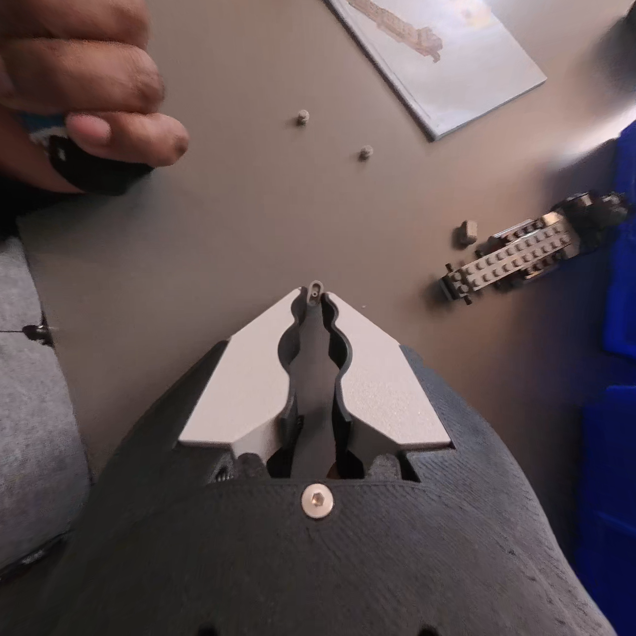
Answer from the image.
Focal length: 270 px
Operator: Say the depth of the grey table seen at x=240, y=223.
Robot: 16.3 centimetres.
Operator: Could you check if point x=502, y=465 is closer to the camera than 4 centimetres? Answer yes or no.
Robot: No.
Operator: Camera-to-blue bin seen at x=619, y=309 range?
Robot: 15.9 centimetres.
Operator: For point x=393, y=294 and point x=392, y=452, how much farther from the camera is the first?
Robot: 10.3 centimetres.
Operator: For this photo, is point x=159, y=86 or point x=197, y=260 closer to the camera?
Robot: Point x=159, y=86.
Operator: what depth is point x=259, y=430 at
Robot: 6.7 centimetres.
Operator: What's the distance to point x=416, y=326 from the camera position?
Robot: 16.5 centimetres.
